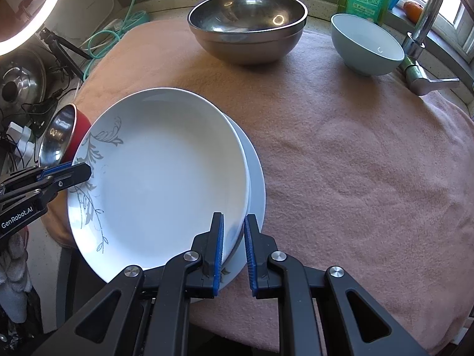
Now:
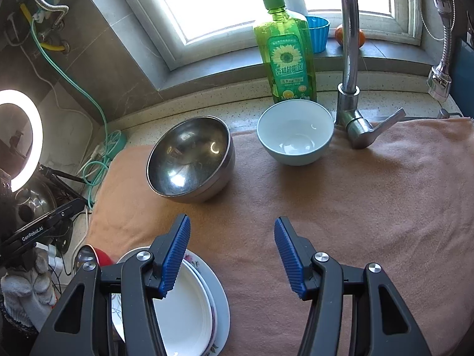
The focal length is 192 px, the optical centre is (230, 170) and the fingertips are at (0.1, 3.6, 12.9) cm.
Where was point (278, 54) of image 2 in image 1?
out of view
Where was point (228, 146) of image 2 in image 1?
[298, 20]
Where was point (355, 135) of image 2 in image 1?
[413, 78]
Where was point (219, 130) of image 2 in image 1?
[288, 8]
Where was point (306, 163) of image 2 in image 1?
[371, 73]
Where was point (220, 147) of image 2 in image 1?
[285, 20]
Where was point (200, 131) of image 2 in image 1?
[267, 3]
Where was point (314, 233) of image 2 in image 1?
[372, 143]
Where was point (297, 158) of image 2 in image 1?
[371, 56]
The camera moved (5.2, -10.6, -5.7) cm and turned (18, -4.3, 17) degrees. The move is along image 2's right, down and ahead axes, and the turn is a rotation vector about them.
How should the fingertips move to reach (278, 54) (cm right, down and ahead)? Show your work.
In image 1: out of view, so can't triangulate
Estimated depth ≈ 26.1 cm
Right of the camera ≈ 7.6 cm
Down from the camera ≈ -18.5 cm
Offset = (right, down, depth) - fingertips = (7.6, -18.5, 26.1) - (0.1, 3.6, 12.9) = (7.5, -22.1, 13.2) cm
Would closing now pinch that exact spot? no
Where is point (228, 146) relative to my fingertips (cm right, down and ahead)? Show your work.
In image 1: (298, 20)
Lens distortion: too large to triangulate
Estimated depth ≈ 24.9 cm
Right of the camera = (x - centre x) · depth / focal length = (228 - 230) · 24.9 / 192 = -0.3 cm
Down from the camera = (y - centre y) · depth / focal length = (146 - 170) · 24.9 / 192 = -3.1 cm
Offset = (right, down, depth) - fingertips = (-0.3, -3.1, 24.9) - (0.1, 3.6, 12.9) = (-0.4, -6.7, 12.0) cm
Would closing now pinch that exact spot? no
